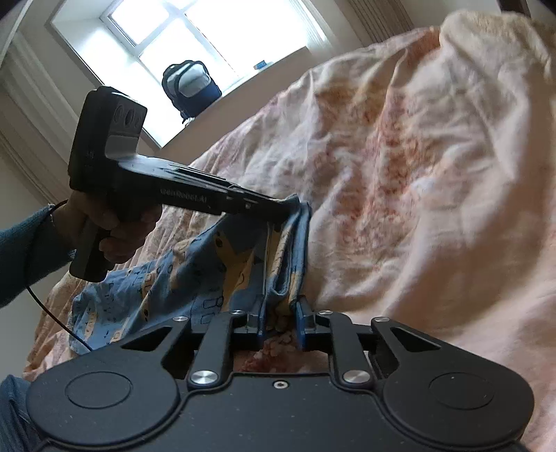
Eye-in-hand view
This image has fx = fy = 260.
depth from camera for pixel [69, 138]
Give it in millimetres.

~1360 millimetres

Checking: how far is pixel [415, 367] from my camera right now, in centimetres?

~5.6 centimetres

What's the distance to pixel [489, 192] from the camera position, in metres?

~0.121 metres

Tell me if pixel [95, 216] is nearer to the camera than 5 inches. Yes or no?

No

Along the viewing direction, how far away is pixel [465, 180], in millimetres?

~138 millimetres

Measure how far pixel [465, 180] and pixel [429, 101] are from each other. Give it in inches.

~4.6 inches

